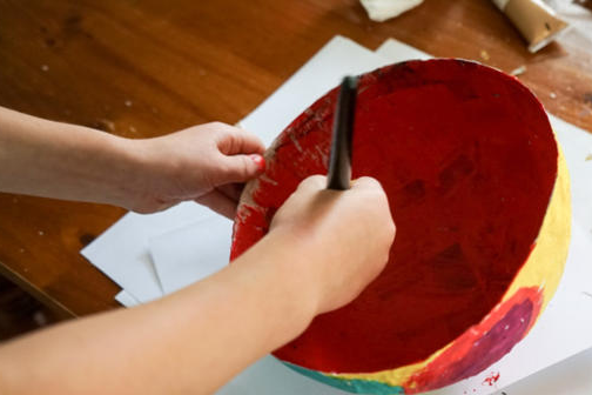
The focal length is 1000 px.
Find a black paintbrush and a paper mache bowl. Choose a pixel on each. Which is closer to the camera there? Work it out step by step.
Black paintbrush: pixel (342, 136), depth ≈ 55.8 cm
Paper mache bowl: pixel (443, 223), depth ≈ 73.9 cm
Depths: 55.8 < 73.9
Closer to the camera: black paintbrush
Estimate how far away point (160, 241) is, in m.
0.749
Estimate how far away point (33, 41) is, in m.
0.868
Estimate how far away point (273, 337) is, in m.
0.540
